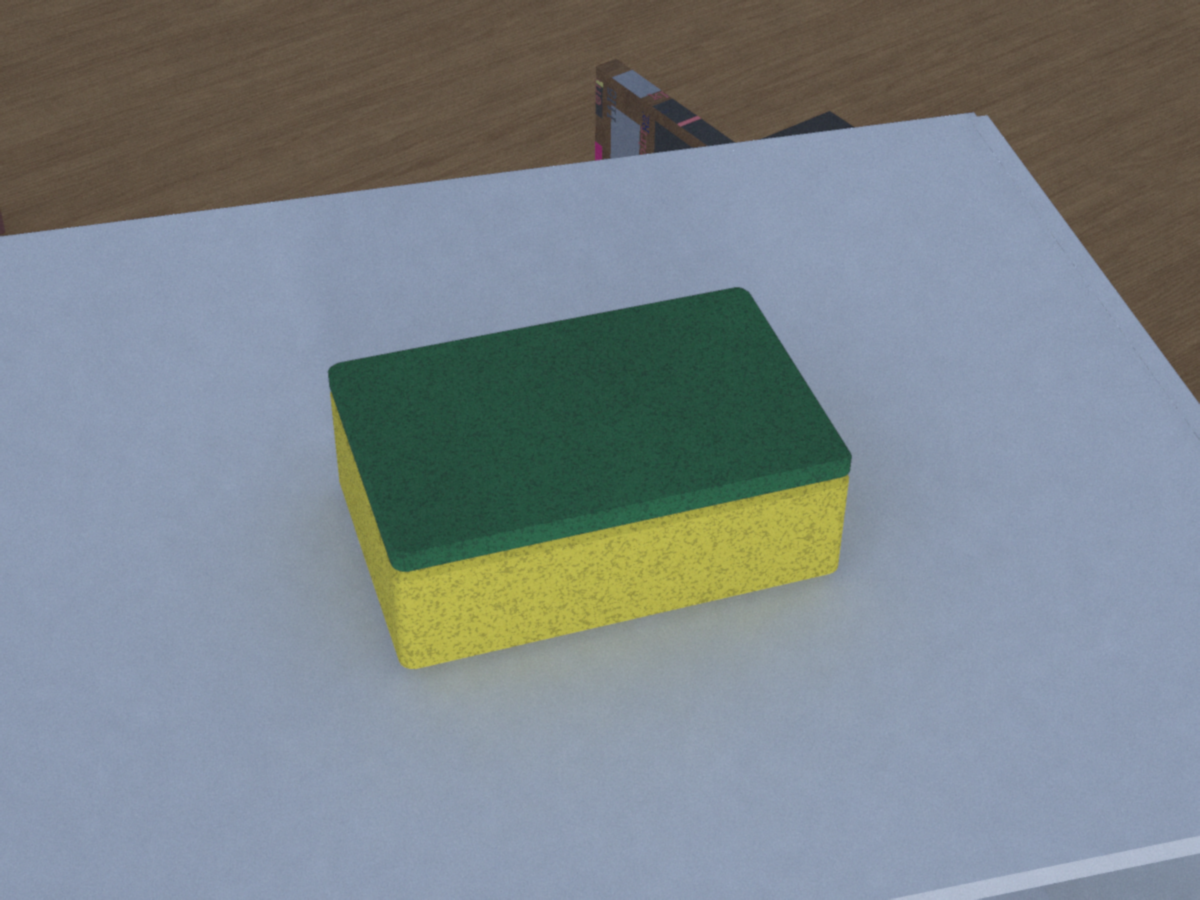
1. As seen in the photo, which lies farther from the camera: the point at (582, 226) or the sponge at (584, 473)?
The point at (582, 226)
2. Between the point at (583, 546) and the point at (524, 67), which is at greater depth?
The point at (524, 67)
3. Please tell me the depth of the point at (833, 196) as seen from the camera.
About 24.5 inches
